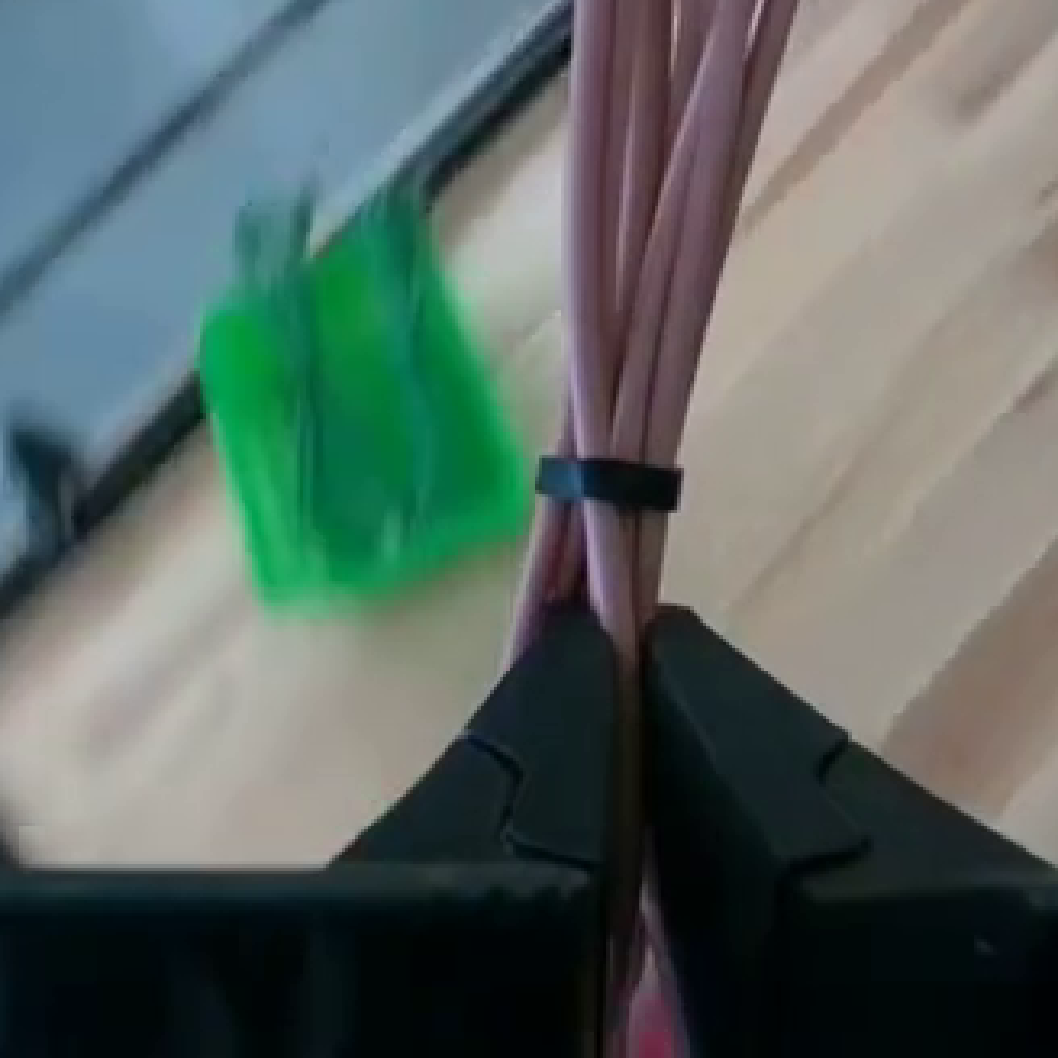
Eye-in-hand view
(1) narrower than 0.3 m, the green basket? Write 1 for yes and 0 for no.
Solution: 1
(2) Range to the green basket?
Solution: 0.442 m
